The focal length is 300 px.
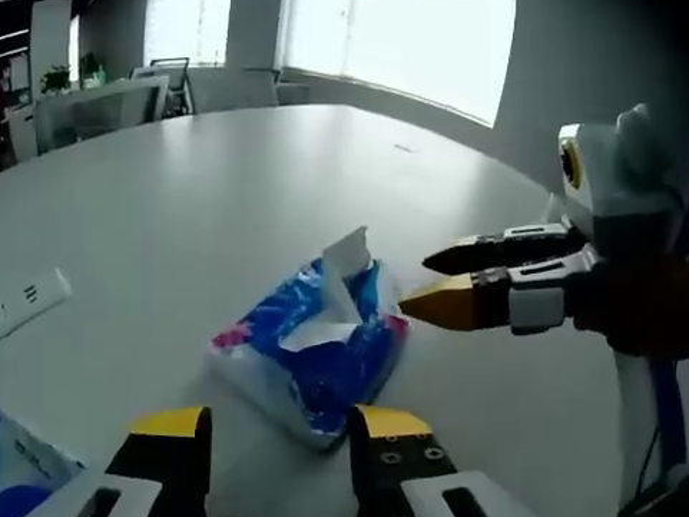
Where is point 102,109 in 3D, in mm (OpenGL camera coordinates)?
(-686, 455, -599)

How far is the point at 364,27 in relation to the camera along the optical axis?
1.70 meters

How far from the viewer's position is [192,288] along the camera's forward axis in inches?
9.97

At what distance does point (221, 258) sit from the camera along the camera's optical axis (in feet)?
0.96

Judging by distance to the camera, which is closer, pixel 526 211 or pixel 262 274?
pixel 262 274

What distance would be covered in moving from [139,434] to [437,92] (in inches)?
81.92

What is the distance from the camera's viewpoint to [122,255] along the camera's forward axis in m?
0.27

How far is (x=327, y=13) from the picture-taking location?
1.76 meters

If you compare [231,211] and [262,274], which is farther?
[231,211]

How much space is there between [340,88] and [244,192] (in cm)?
194.0

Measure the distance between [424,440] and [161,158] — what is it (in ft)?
1.96

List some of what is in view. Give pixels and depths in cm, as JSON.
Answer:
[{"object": "blue tissue pack", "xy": [312, 350], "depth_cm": 17.4}, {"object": "white table", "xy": [209, 204], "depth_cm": 37.1}]

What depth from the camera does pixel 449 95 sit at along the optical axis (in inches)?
64.99

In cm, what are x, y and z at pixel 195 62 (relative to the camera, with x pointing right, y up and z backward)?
(-150.2, 215.2, -248.2)

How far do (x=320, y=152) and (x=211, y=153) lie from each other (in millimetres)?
218

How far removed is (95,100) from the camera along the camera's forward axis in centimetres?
56.2

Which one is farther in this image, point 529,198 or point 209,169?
point 529,198

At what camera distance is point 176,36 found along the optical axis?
238.2cm
